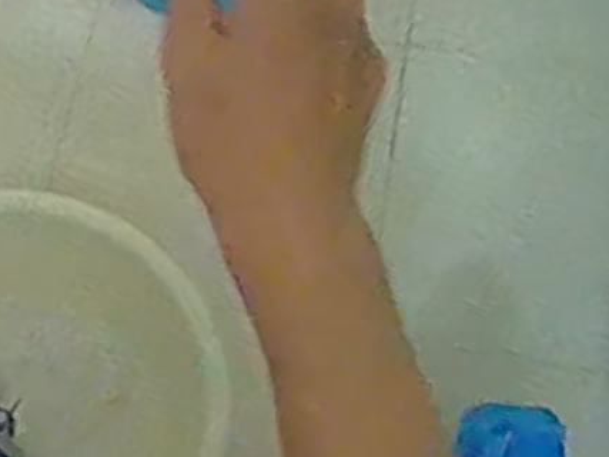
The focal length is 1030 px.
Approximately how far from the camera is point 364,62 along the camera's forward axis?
34.6 cm

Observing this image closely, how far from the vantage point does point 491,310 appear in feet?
3.36

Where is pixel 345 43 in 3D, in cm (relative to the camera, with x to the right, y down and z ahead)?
(1.2, -5.9, 34.5)

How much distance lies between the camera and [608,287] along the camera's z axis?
996 millimetres

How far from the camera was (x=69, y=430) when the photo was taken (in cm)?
83.4

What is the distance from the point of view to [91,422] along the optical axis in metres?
0.83

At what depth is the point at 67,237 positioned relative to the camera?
2.797 feet

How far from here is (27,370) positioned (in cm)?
84.1

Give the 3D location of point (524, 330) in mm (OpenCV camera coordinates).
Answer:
(204, 99, 1007)

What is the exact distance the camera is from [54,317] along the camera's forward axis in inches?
33.39

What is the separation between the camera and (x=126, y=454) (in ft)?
2.71

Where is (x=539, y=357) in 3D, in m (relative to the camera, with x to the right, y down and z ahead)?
(0.215, 0.122, 0.987)
